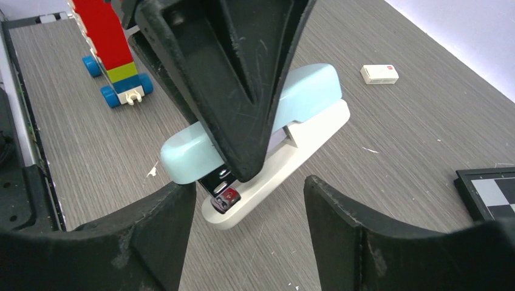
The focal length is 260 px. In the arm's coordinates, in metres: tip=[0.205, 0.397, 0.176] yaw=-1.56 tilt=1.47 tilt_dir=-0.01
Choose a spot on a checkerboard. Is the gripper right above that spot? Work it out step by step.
Checkerboard: pixel (485, 185)
Going straight down, the gripper lands at: (249, 180)
Offset right in the picture ≈ 0.331 m
Offset up in the picture ≈ 0.081 m
Picture right, in the arm's axes = (cos(yaw), sin(yaw)) = (cos(-1.56), sin(-1.56)) = (0.011, -1.000)
Picture up, in the arm's axes = (-sin(yaw), cos(yaw)) = (1.000, 0.011)
Move = offset right × picture right + offset up × picture up = 0.331 × (0.011, -1.000) + 0.081 × (1.000, 0.011) = (0.085, -0.330) m
New position = tip + move = (0.205, 0.397) + (0.085, -0.330) = (0.290, 0.067) m
Distance to move = √(0.085² + (-0.330)²) = 0.341 m
Lined up (within 0.02 m)? 0.341 ≥ 0.02, so no
